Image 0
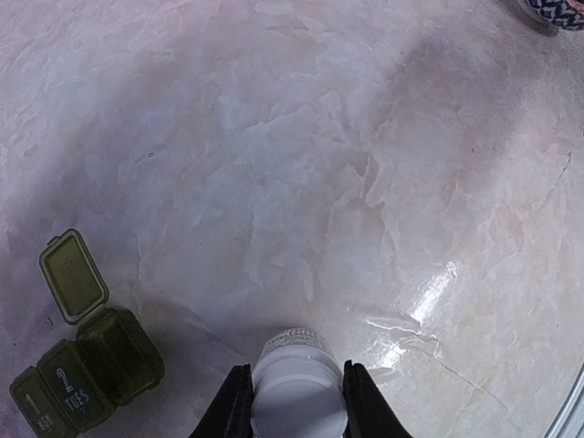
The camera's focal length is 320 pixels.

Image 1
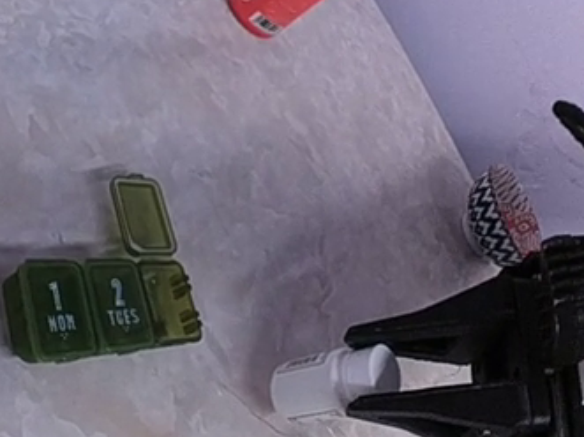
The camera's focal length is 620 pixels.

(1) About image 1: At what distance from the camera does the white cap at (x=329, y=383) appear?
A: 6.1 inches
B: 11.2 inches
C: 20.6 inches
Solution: B
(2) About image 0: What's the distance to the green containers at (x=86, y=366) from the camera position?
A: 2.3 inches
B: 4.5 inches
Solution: B
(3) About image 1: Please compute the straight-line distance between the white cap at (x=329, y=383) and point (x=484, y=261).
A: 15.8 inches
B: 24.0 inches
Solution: A
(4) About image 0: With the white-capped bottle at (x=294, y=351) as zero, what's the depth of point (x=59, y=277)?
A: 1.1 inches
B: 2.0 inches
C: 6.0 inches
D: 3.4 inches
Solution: A
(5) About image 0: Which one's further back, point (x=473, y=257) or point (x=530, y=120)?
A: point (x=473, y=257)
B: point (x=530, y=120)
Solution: B
